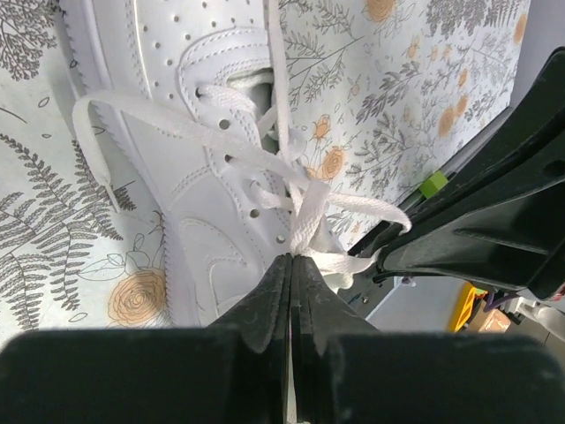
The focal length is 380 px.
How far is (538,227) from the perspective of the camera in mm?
169

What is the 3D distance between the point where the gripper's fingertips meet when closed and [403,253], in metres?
0.050

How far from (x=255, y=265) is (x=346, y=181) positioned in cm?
21.0

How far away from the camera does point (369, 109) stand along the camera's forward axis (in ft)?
1.128

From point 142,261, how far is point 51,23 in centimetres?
13.1

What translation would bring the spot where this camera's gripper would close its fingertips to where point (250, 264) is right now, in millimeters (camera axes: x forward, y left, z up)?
(21, 20, -3)

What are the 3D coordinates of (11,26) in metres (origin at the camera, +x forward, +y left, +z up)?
(0.156, 0.108, 0.073)

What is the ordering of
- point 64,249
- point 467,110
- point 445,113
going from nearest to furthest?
point 64,249 → point 445,113 → point 467,110

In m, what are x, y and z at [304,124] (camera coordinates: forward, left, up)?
(0.292, -0.017, 0.067)

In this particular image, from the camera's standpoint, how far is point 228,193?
0.531 feet

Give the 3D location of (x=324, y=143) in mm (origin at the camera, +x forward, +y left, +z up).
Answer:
(317, -35, 57)

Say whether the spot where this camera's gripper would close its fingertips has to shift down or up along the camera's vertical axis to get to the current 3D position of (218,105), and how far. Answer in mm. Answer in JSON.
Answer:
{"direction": "up", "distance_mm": 61}

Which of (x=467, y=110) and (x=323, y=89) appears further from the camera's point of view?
(x=467, y=110)

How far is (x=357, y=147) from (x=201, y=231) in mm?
221

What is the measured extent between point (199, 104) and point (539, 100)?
0.144 meters

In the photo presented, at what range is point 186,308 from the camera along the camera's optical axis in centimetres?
23.8

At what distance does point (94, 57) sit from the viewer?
0.151 metres

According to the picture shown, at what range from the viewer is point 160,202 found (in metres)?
0.185

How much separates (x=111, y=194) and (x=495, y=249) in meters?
0.200

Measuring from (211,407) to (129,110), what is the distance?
0.141m

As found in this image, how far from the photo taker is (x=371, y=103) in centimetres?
34.4

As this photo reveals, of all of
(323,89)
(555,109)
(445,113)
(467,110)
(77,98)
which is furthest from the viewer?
(467,110)

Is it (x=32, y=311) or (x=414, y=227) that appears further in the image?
(x=32, y=311)

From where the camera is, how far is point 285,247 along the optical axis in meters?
0.165

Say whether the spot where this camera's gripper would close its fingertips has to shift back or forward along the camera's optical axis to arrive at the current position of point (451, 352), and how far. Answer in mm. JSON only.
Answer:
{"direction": "back", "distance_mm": 118}

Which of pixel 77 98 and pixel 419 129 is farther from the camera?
pixel 419 129

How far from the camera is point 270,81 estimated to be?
0.163 meters
